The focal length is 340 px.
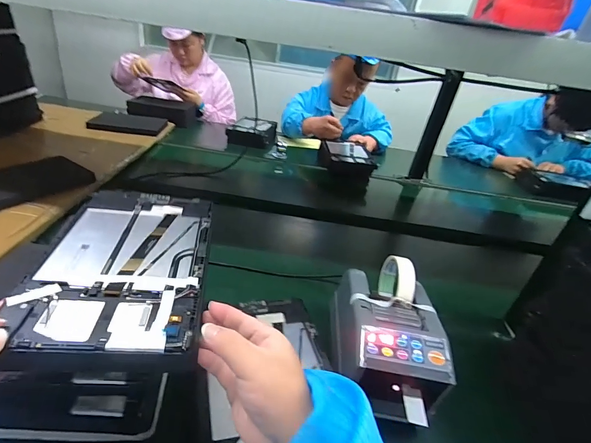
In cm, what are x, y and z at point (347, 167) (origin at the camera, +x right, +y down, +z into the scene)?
(17.4, -18.2, 115.3)

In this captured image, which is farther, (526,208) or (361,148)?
(526,208)

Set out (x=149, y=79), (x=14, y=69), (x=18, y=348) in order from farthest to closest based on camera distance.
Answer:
1. (x=149, y=79)
2. (x=14, y=69)
3. (x=18, y=348)

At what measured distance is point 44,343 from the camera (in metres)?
0.232

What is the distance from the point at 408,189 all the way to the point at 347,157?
282 mm

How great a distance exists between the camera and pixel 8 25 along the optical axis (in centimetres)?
93.1

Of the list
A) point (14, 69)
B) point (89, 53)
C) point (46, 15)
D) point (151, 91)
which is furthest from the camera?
point (89, 53)

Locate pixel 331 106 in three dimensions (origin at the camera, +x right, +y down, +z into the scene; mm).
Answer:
(149, -493, 1451)

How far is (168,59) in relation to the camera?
1529 millimetres

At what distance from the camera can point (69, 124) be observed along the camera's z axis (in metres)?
1.138

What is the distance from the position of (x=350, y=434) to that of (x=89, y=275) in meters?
0.247

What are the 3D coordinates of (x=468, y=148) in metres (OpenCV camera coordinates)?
(0.782, -0.334, 1.599)

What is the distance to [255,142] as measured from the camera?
1268 millimetres

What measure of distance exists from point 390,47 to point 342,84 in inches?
38.84

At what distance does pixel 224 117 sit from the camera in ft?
5.268

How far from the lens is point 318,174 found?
1237 millimetres

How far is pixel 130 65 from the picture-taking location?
1255mm

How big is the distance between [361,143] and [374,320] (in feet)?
3.177

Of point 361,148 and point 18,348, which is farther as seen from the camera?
point 361,148

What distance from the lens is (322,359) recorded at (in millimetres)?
419

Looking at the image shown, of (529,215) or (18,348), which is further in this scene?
(529,215)

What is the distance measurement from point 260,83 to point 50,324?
198.7cm

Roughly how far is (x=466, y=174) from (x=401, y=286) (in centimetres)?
137.7
